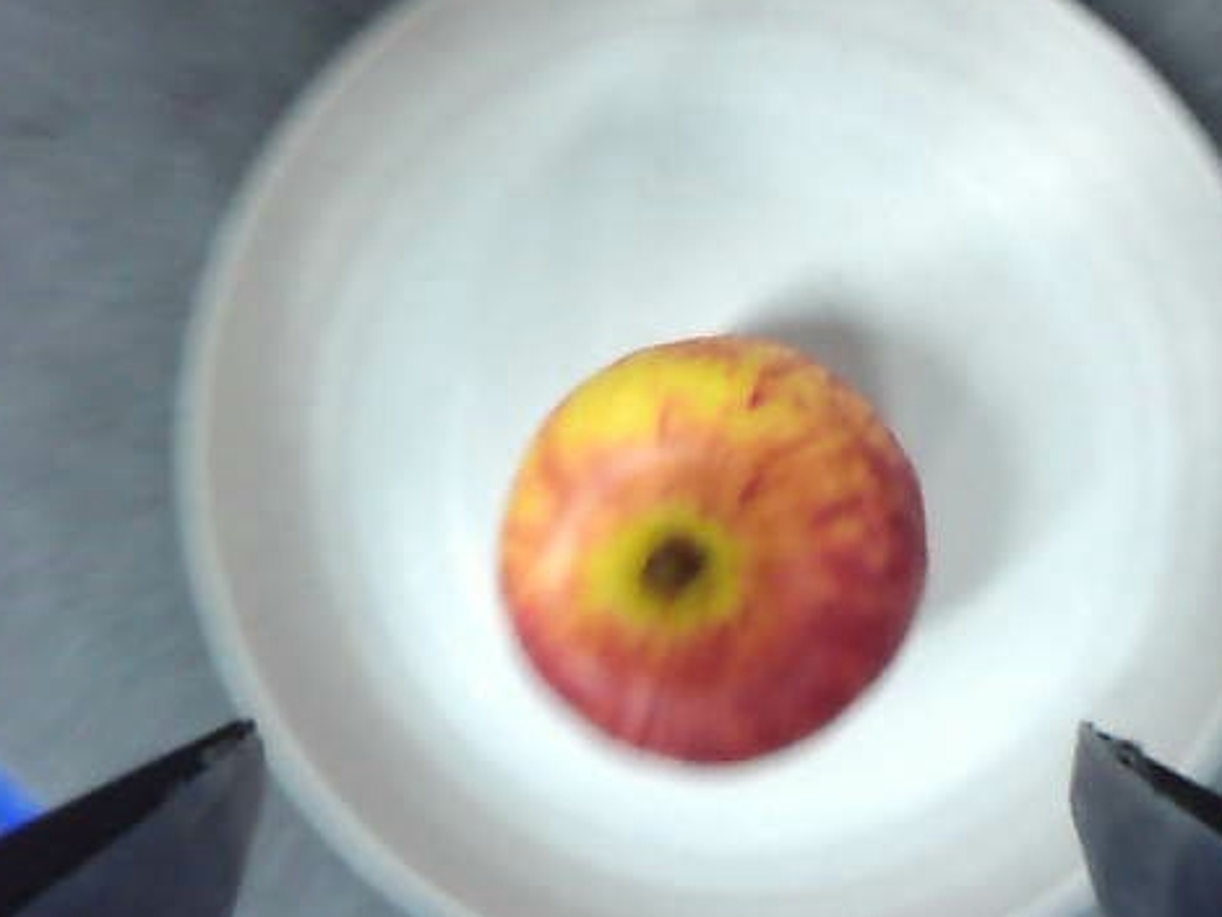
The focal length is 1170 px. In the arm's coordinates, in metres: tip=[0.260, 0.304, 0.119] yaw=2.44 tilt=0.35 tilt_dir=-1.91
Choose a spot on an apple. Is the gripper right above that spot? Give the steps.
Apple: at (715, 545)
Where the gripper would land: (728, 687)
Offset right in the picture: about -0.002 m
Offset up in the picture: about 0.021 m
Picture right, in the arm's axes = (cos(yaw), sin(yaw)) = (cos(2.44), sin(2.44)) = (-0.764, 0.645)
Picture up, in the arm's axes = (-sin(yaw), cos(yaw)) = (-0.645, -0.764)
Move = offset right * picture right + offset up * picture up = -0.002 * (-0.764, 0.645) + 0.021 * (-0.645, -0.764) = (-0.012, -0.017) m
Goal = tip + move = (0.260, 0.304) + (-0.012, -0.017) = (0.248, 0.287) m
Distance to move = sqrt((-0.012)^2 + (-0.017)^2) = 0.021 m
Lined up (within 0.02 m)? 0.021 >= 0.02, so no
